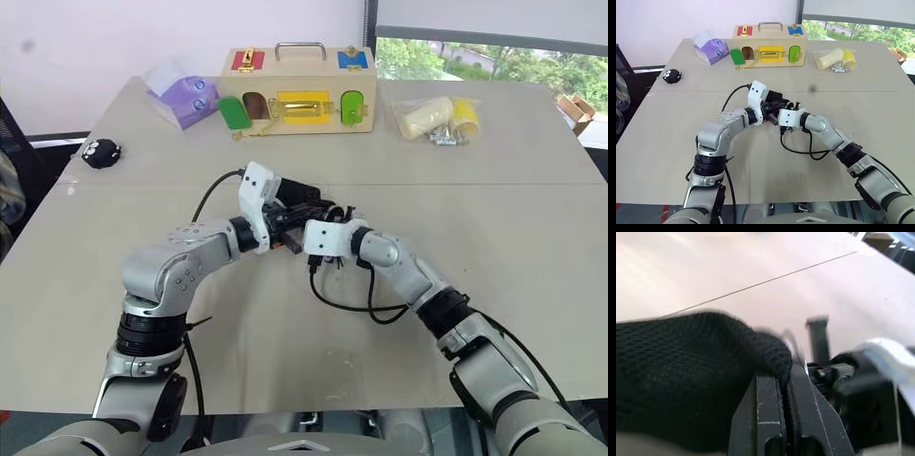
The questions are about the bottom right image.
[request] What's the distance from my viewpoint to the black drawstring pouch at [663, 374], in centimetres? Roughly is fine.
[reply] I'd say 10 centimetres.
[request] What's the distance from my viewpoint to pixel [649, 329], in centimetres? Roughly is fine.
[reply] Around 12 centimetres.
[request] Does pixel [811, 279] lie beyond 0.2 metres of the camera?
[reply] yes
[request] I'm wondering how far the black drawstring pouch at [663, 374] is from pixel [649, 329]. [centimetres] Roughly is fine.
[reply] About 3 centimetres, straight-line.
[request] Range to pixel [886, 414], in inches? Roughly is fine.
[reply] About 4 inches from the camera.
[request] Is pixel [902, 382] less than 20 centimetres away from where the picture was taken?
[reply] yes
